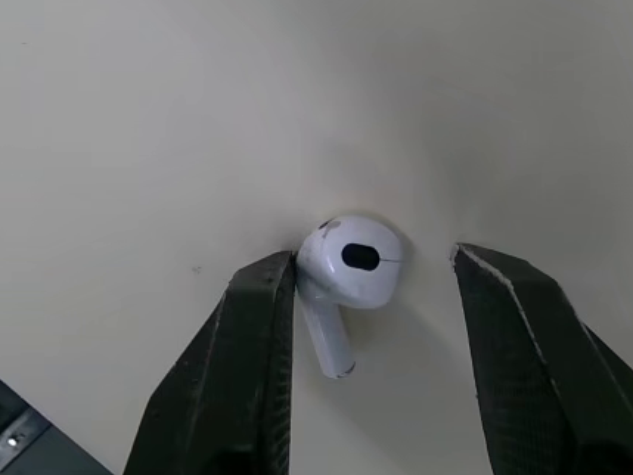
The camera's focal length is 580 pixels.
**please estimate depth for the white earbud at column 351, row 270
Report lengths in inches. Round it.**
About 4 inches

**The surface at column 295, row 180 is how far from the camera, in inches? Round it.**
About 4 inches

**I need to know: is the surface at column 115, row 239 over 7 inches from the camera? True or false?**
False

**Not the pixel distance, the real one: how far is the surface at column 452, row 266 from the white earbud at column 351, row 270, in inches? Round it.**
About 1 inch

